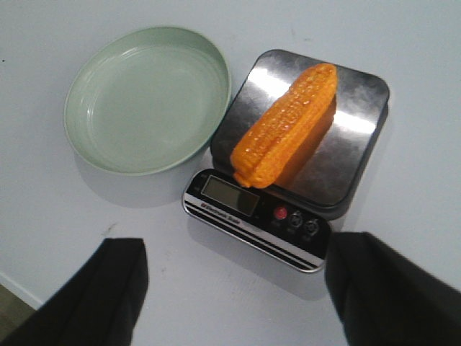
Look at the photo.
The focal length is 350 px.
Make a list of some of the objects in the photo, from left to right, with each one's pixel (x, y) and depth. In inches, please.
1. light green plate: [149, 100]; 16.5 in
2. orange toy corn: [263, 153]; 11.3 in
3. black digital kitchen scale: [288, 220]; 12.4 in

